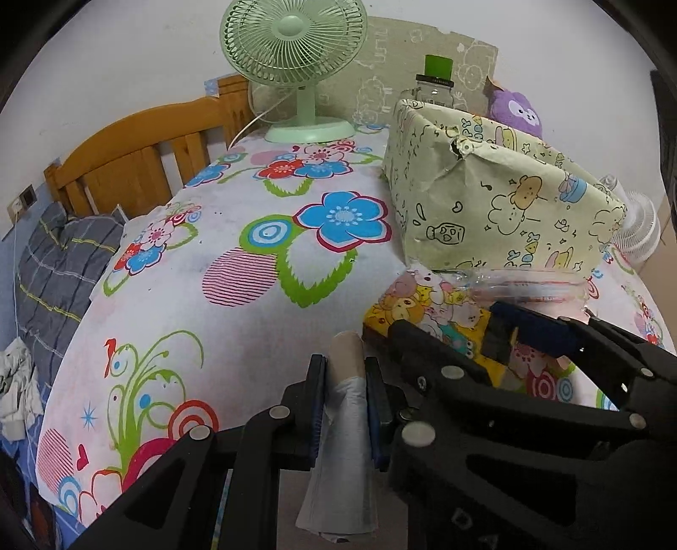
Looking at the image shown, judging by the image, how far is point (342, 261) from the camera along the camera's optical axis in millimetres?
183

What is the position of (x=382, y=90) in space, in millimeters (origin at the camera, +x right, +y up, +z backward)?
(92, 456, -442)

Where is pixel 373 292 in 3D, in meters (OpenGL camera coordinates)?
(0.020, 0.002, -0.164)

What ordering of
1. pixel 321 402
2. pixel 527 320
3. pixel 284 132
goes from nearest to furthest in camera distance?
pixel 321 402, pixel 527 320, pixel 284 132

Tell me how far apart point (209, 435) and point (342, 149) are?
0.400 metres

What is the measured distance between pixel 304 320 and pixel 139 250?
18.7 cm

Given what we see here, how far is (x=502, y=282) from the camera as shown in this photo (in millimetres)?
143

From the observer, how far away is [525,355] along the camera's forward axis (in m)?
0.132

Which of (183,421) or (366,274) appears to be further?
(366,274)

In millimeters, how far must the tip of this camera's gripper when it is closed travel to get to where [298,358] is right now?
22

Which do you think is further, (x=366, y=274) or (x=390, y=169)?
(x=390, y=169)

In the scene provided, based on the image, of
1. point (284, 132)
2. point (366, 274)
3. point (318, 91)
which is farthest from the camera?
point (318, 91)

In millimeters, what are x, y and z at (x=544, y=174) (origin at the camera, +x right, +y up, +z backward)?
(116, 69, -103)

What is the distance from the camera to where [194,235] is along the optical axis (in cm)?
20.5

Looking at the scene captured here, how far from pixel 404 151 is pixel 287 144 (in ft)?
0.967

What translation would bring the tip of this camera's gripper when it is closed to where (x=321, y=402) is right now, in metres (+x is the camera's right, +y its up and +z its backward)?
(-0.007, -0.003, 0.043)

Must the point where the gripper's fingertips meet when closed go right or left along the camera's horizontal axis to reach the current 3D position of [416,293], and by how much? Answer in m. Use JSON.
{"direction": "right", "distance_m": 0.039}

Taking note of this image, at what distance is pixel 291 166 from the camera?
306 mm

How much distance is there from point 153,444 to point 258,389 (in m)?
0.069

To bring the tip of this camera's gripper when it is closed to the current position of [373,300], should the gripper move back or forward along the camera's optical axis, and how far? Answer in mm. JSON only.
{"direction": "forward", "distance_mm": 29}

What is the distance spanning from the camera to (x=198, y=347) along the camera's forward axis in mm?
133

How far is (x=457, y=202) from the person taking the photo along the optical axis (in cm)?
12.5

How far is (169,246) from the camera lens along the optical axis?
0.643 ft

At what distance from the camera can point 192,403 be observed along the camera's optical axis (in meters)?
0.111

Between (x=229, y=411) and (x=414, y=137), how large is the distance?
0.189 meters

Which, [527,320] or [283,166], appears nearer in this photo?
[527,320]

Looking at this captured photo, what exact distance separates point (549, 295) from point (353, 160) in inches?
11.43
